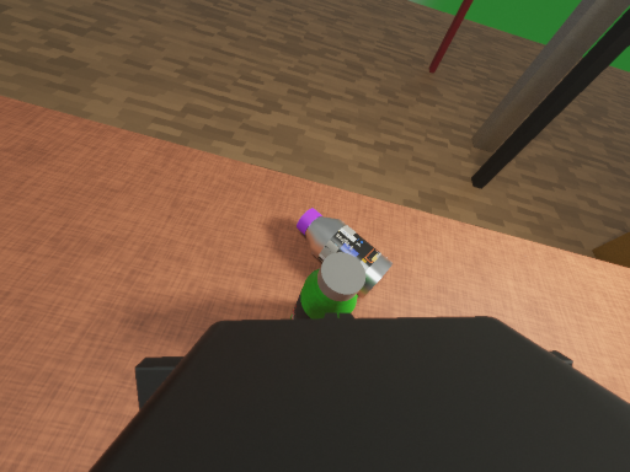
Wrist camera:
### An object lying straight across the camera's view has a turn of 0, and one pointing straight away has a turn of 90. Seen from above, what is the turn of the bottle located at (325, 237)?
42°

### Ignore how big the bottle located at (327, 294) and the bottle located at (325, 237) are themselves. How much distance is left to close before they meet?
2.8 cm

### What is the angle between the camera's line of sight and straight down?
35°

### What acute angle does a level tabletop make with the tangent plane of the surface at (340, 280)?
0°

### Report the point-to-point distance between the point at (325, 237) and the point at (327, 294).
10.9 cm

